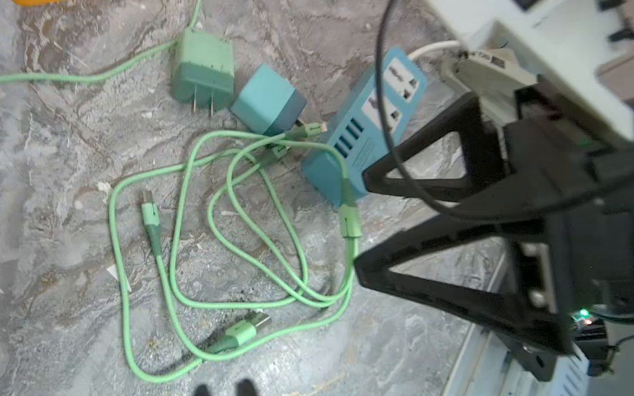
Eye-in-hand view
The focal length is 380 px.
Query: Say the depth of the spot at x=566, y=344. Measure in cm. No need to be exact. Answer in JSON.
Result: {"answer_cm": 17}
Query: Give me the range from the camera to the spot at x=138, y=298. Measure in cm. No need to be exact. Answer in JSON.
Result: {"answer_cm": 20}
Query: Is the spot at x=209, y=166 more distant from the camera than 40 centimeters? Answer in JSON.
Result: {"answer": false}
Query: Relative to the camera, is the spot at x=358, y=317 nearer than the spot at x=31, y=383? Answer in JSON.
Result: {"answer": false}
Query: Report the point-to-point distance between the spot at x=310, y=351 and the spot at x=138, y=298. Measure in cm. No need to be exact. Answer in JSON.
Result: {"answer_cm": 12}
